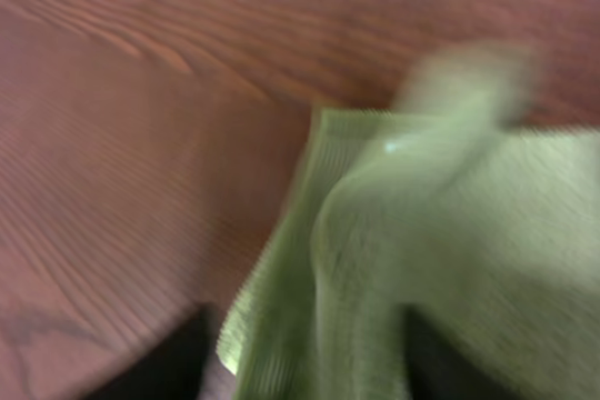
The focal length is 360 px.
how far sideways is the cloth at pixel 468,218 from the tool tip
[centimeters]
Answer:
7.7 cm right.
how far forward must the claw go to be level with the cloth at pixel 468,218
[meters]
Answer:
0.079 m.
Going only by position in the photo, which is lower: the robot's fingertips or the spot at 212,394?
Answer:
The spot at 212,394.
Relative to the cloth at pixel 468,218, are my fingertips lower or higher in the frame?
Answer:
Lower.
